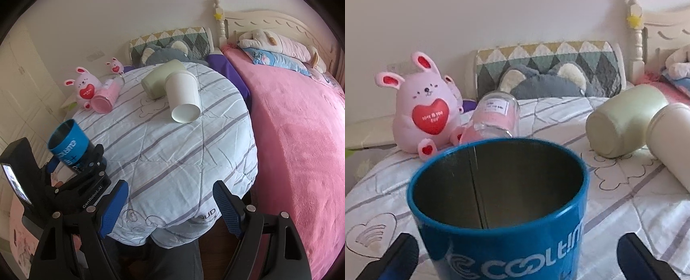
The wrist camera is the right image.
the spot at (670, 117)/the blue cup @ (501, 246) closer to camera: The blue cup @ (501, 246)
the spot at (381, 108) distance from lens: 149cm
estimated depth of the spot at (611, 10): 109cm
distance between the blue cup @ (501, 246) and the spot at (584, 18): 130cm
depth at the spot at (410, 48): 129cm
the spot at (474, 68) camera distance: 113cm
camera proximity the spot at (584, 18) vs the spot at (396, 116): The spot at (396, 116)
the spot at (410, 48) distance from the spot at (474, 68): 49cm
